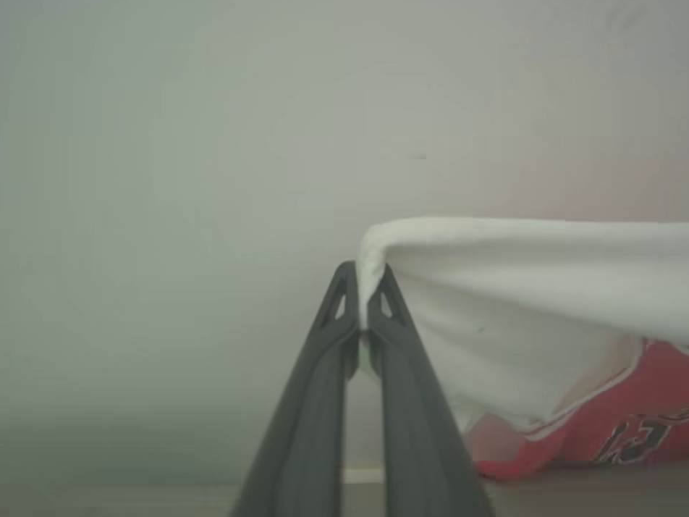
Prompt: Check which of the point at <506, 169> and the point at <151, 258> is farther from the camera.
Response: The point at <151, 258>.

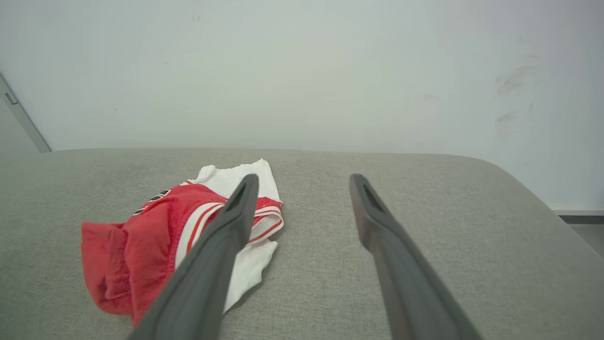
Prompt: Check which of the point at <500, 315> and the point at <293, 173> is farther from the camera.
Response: The point at <293, 173>.

